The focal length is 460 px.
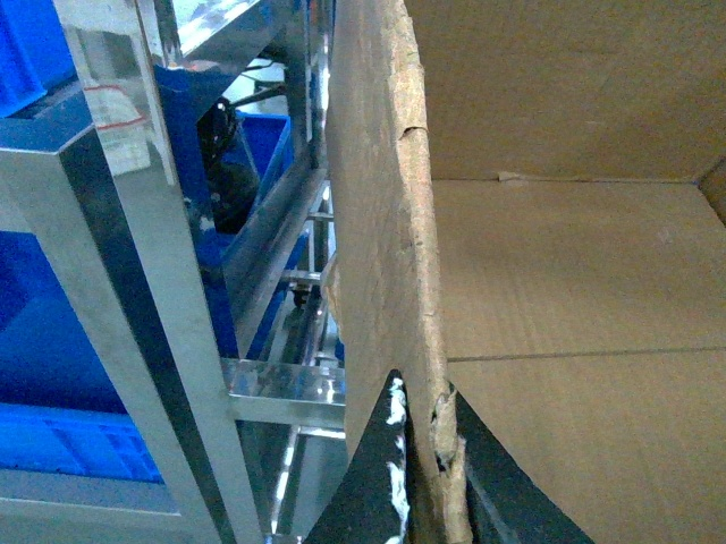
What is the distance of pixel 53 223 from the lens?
0.27 metres

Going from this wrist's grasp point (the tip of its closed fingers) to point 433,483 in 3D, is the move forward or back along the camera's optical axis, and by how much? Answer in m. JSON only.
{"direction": "back", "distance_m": 0.027}

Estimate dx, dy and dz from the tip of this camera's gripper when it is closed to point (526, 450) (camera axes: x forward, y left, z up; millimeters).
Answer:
(148, -73, -69)

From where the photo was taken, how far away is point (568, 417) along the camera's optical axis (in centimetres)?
26.3

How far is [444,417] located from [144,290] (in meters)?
0.33

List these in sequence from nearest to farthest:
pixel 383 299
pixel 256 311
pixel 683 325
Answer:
pixel 383 299
pixel 683 325
pixel 256 311

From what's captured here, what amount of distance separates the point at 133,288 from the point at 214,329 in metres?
0.06

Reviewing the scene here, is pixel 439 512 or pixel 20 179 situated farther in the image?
pixel 20 179

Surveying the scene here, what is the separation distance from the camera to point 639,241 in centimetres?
34.0

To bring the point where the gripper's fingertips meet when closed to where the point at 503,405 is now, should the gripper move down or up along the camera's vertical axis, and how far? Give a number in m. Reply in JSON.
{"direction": "down", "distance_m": 0.047}

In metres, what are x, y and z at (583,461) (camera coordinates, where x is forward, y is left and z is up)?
(0.251, -0.114, -0.099)

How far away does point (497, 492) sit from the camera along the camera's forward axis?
2.57 inches

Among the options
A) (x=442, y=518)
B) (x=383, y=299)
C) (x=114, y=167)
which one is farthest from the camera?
(x=114, y=167)

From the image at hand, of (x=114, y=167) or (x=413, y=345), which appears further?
(x=114, y=167)

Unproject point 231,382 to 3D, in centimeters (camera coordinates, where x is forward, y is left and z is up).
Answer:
(38.8, 12.2, -8.5)

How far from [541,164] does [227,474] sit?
16.73 inches

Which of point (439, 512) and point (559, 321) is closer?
point (439, 512)

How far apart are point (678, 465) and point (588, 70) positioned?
0.24 metres

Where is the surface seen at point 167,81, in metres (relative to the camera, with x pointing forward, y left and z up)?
(0.230, 0.106, 0.103)

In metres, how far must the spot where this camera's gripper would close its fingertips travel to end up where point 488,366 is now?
0.19

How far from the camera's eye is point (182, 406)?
435 mm

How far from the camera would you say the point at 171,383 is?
0.41 m

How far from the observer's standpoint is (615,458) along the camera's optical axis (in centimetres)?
25.3

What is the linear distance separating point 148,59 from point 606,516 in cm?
32.8

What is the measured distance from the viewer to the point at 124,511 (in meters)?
0.57

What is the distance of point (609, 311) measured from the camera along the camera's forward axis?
0.31 metres

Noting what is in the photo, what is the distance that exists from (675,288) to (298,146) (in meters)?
0.81
